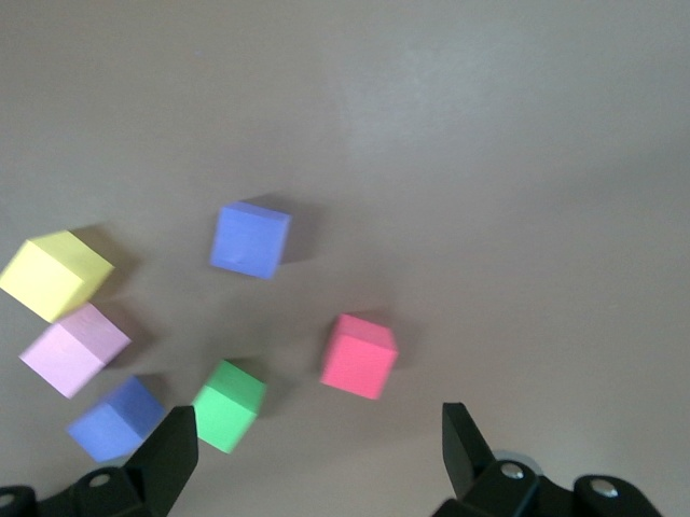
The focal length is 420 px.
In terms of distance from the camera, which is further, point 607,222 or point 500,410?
point 500,410

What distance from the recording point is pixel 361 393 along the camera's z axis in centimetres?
44.0

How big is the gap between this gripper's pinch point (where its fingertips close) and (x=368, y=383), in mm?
285

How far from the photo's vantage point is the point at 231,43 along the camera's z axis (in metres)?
0.417

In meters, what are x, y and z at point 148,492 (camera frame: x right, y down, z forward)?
(-0.054, 0.064, 0.113)

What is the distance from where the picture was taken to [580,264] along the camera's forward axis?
473 mm

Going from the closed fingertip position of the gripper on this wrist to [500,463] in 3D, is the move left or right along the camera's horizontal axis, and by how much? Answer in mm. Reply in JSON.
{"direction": "right", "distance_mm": 51}

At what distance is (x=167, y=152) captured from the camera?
44.1cm

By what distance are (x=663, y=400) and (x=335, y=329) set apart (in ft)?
1.375

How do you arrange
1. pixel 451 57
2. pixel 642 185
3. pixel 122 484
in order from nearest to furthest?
pixel 122 484 < pixel 451 57 < pixel 642 185

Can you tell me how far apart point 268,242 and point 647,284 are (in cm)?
43.2

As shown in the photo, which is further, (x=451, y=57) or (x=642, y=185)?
(x=642, y=185)

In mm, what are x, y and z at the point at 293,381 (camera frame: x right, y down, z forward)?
(-65, 147, 504)

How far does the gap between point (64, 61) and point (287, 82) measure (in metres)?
0.227

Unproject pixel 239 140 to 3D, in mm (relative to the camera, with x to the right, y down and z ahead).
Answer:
(-113, -126, 439)

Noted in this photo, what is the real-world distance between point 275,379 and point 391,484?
20.9 centimetres

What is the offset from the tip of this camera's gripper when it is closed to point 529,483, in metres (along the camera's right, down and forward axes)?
(0.055, -0.006, -0.064)

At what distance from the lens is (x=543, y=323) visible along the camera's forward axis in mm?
489

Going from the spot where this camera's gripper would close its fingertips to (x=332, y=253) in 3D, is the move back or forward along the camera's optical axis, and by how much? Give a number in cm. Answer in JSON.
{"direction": "forward", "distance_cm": 30.4}

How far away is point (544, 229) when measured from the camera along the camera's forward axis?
1.520 feet

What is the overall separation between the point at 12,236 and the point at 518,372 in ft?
1.980

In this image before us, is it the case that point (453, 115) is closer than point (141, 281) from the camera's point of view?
Yes

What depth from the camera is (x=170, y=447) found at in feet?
0.412

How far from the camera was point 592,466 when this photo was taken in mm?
536

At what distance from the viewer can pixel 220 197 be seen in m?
0.452

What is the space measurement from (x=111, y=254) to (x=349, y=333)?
282 mm

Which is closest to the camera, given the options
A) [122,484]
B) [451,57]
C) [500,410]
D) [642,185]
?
[122,484]
